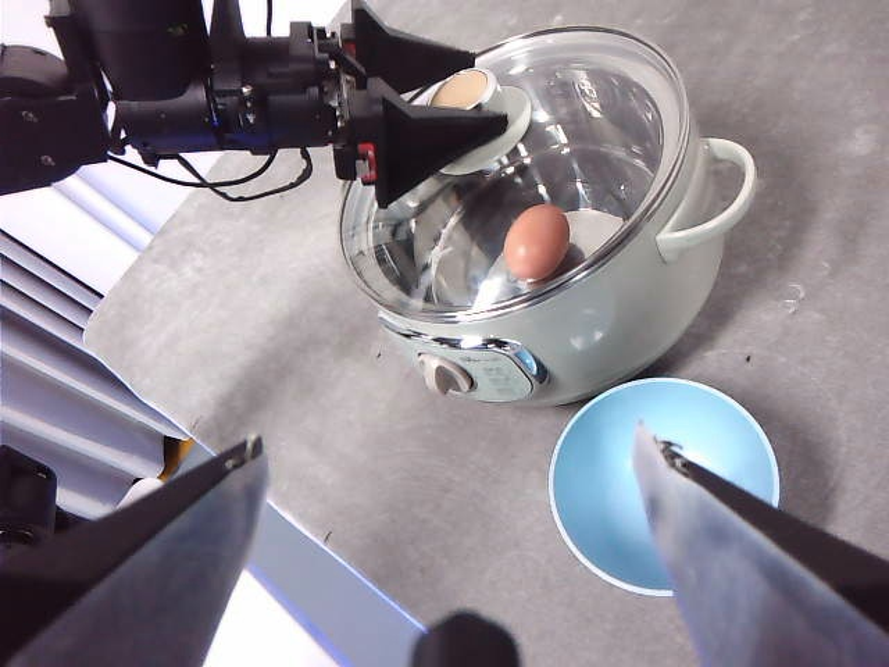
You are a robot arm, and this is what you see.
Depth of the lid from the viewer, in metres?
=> 0.469 m
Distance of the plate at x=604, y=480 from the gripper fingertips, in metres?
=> 0.271 m
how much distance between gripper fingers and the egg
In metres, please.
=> 0.303 m
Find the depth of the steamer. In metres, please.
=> 0.339 m
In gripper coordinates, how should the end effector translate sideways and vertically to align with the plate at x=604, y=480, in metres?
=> Right by 0.091 m, down by 0.149 m
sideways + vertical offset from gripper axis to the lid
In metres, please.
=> Right by 0.050 m, up by 0.017 m
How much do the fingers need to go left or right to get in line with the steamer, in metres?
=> Right by 0.055 m
